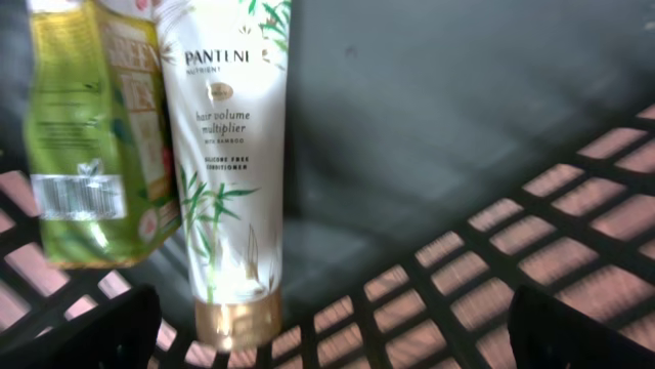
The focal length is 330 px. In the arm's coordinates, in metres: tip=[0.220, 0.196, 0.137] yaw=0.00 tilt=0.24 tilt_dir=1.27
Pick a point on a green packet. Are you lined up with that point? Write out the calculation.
Green packet: pixel (96, 124)
Spot straight below the gripper: (314, 199)
Error right in the picture ≈ -0.090 m
Error up in the picture ≈ 0.047 m
Picture right, in the arm's axes = (cos(yaw), sin(yaw)) = (cos(0.00), sin(0.00)) = (1.000, 0.000)
Picture up, in the arm's axes = (-sin(yaw), cos(yaw)) = (0.000, 1.000)
Move = error right · picture right + error up · picture up = -0.090 · (1.000, 0.000) + 0.047 · (0.000, 1.000) = (-0.090, 0.047) m
New position = tip + move = (0.220, 0.196) + (-0.090, 0.047) = (0.130, 0.243) m
Distance to move = √((-0.090)² + 0.047²) = 0.102 m
Lined up (within 0.02 m)? 0.102 ≥ 0.02, so no
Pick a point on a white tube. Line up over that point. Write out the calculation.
White tube: pixel (223, 36)
Spot straight below the gripper: (314, 199)
Error right in the picture ≈ -0.043 m
Error up in the picture ≈ 0.086 m
Picture right, in the arm's axes = (cos(yaw), sin(yaw)) = (cos(0.00), sin(0.00)) = (1.000, 0.000)
Picture up, in the arm's axes = (-sin(yaw), cos(yaw)) = (0.000, 1.000)
Move = error right · picture right + error up · picture up = -0.043 · (1.000, 0.000) + 0.086 · (0.000, 1.000) = (-0.043, 0.086) m
New position = tip + move = (0.220, 0.196) + (-0.043, 0.086) = (0.177, 0.282) m
Distance to move = √((-0.043)² + 0.086²) = 0.096 m
Lined up before the move (within 0.02 m)? 0.096 ≥ 0.02, so no
